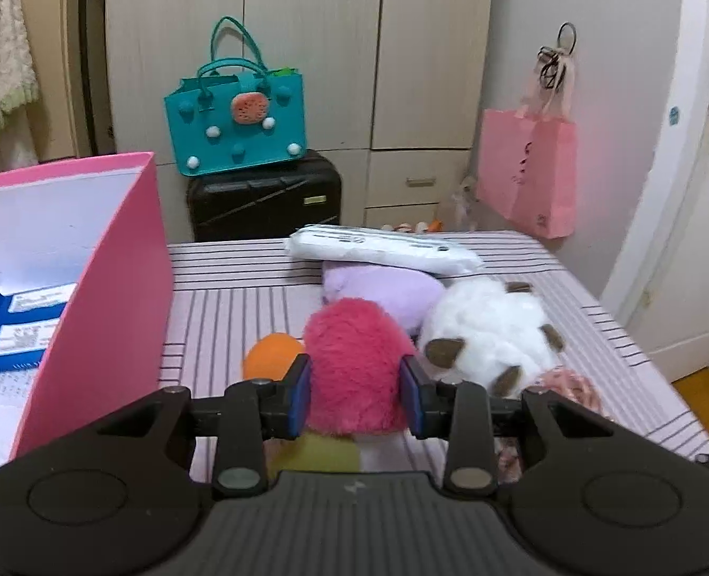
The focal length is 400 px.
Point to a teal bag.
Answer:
[235,119]

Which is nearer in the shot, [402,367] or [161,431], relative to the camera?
[161,431]

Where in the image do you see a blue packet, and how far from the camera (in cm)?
(20, 334), 21.2 cm

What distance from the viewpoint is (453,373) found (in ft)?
0.649

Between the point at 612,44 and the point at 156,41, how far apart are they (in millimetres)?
1049

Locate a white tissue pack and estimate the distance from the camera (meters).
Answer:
[378, 248], 0.281 meters

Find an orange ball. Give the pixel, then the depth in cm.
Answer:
[270, 355], 20.8 cm

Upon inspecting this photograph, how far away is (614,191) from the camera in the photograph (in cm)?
67.1

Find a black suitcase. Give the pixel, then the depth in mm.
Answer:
(265, 194), 847 mm

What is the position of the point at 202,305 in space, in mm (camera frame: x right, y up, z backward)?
(-117, -14, -289)

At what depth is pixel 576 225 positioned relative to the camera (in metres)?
0.798

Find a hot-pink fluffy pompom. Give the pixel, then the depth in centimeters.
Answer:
[356,358], 14.0 centimeters

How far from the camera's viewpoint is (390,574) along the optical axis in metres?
0.040

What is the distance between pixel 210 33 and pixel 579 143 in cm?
91.2

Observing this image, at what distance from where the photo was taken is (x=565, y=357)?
0.270 m

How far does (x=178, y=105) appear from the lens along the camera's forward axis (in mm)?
704

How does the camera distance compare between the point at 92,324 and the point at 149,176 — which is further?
the point at 149,176

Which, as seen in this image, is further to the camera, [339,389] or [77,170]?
[77,170]

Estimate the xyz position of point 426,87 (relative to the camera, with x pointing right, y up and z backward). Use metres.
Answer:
(0.210, 0.582, -1.036)

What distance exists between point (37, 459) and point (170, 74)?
102.2 centimetres

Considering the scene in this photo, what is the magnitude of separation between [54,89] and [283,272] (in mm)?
1068

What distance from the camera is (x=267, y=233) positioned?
2.954ft

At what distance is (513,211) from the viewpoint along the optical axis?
0.919m
